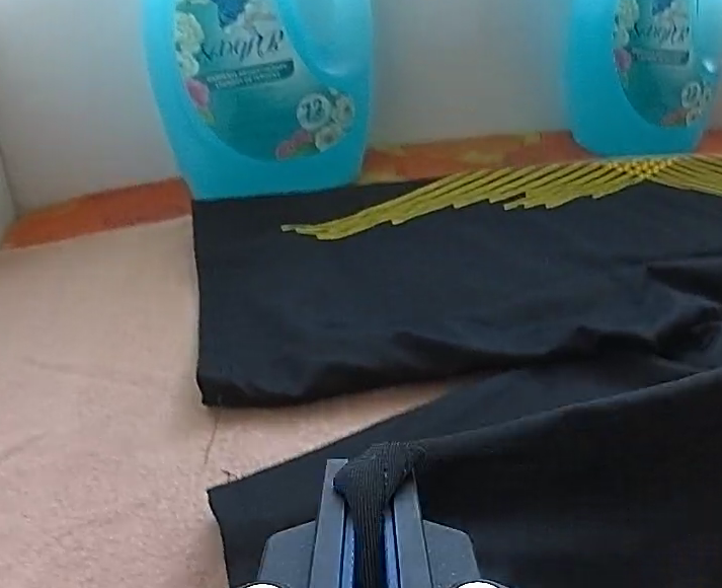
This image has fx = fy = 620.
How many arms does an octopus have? An octopus has eight arms.
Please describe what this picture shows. A gripper grasps part of a black cloth bearing a yellow design, which lies on a peach-coloured surface in front of two turquoise bottles.
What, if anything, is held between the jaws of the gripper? The gripper is holding a piece of black fabric.
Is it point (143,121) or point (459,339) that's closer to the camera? Point (459,339)
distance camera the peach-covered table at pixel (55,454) 25.5 centimeters
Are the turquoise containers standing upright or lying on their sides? Standing upright
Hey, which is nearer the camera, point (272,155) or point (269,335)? Point (269,335)
